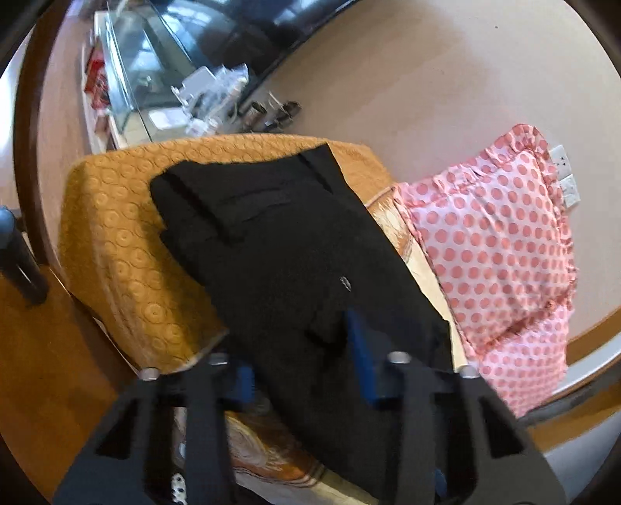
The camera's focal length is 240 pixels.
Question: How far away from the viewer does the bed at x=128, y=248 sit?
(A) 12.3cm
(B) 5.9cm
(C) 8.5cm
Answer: C

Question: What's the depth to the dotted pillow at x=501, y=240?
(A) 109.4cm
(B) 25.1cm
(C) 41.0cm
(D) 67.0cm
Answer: C

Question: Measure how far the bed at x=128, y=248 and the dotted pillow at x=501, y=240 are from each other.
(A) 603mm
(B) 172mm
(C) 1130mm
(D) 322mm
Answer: A

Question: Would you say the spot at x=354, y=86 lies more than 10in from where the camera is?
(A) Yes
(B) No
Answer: A

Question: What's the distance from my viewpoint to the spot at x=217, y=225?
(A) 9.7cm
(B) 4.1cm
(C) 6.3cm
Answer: A

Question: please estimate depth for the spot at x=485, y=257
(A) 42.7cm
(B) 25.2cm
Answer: A

